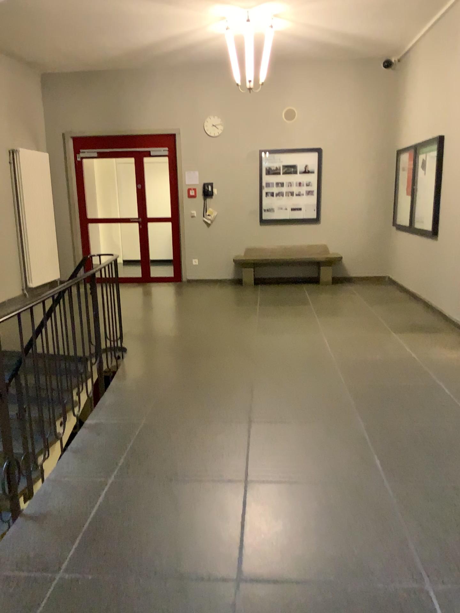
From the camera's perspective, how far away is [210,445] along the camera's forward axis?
9.65 ft

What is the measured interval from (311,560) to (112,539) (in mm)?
830

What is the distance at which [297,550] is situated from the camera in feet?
6.74

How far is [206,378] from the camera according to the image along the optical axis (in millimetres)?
4016

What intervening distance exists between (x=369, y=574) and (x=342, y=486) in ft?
2.00

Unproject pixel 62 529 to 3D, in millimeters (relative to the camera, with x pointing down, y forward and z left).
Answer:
(1001, 2215, 727)

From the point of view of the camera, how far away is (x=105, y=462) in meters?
2.79

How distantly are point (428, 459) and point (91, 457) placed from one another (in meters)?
1.85

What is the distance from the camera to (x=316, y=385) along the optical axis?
384cm

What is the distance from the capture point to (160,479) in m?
2.60

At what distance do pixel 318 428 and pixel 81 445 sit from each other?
4.69 ft

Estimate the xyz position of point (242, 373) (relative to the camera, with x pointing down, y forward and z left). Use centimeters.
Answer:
(60, 411, -11)

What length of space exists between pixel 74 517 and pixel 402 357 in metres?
3.12

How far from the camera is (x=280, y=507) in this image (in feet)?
7.68

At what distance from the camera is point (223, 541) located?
83.5 inches

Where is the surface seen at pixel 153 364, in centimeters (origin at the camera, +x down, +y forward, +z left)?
(55, 438, 65)

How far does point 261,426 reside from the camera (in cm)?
317
